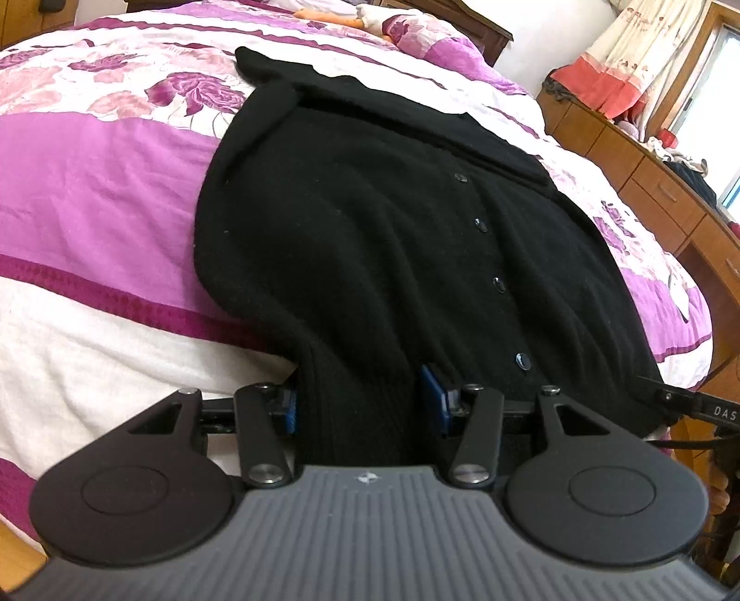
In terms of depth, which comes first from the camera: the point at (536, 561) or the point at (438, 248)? The point at (536, 561)
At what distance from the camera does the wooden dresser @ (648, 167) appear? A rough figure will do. 1.34 m
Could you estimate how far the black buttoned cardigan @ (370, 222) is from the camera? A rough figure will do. 0.20 m
